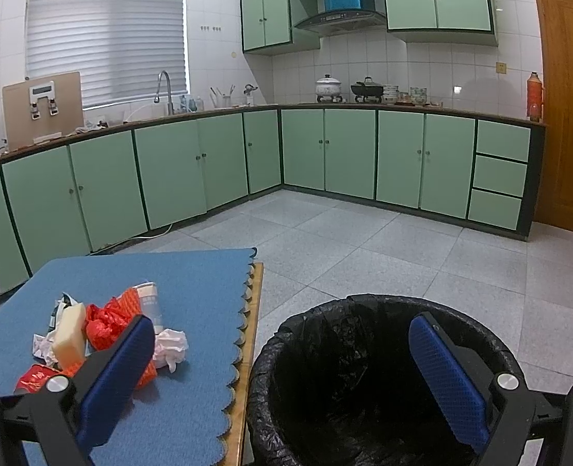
Query: How far back from the lens is the black liner at pixel x=385, y=421? Roughly is fine.
Result: roughly 0.4 metres
Query: please estimate depth for the spot at x=103, y=187
Roughly is fine.
Result: roughly 1.7 metres
Query: What's the distance from my viewpoint to the spot at x=360, y=212? Roughly is fine.
Result: roughly 2.4 metres
Query: camera to the spot at x=104, y=120 distance pls
Roughly is fine.
Result: roughly 1.8 metres
Query: Distance of the spot at x=535, y=354 from the lens? Roughly is fine.
Result: roughly 0.9 metres
Query: Which is closer to where the photo was taken from, the spot at x=124, y=251 or the spot at x=174, y=366?
Result: the spot at x=174, y=366
